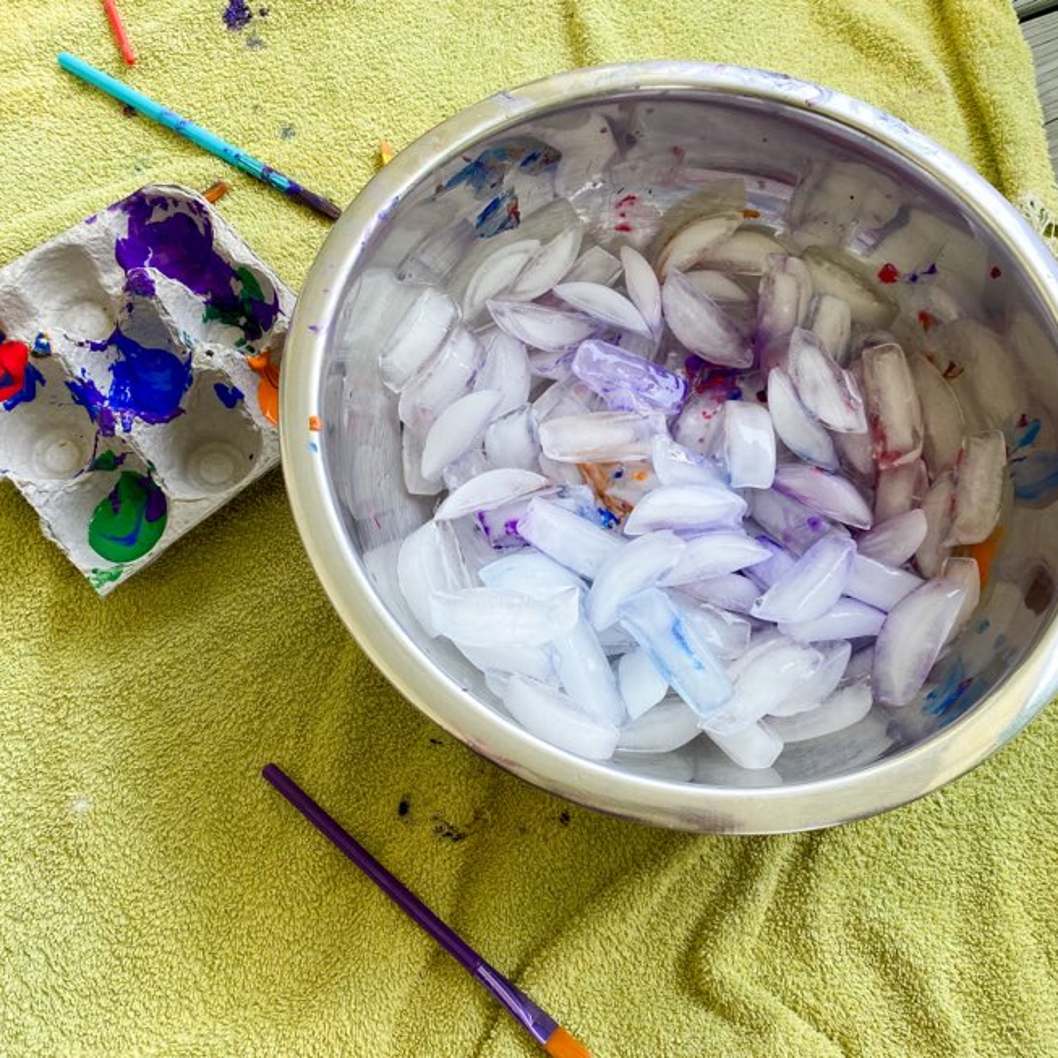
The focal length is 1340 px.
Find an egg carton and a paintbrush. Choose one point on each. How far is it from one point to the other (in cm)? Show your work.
Egg carton: pixel (114, 376), depth ≈ 62.0 cm
Paintbrush: pixel (433, 924), depth ≈ 57.7 cm
Difference across the image ≈ 28.4 cm
Depth difference = 62.0 - 57.7 = 4.3 cm
Total distance = sqrt(difference across the image^2 + depth difference^2) = sqrt(28.4^2 + 4.3^2) = 28.7 cm
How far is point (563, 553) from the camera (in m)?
0.528
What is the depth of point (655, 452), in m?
0.535
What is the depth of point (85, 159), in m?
0.691
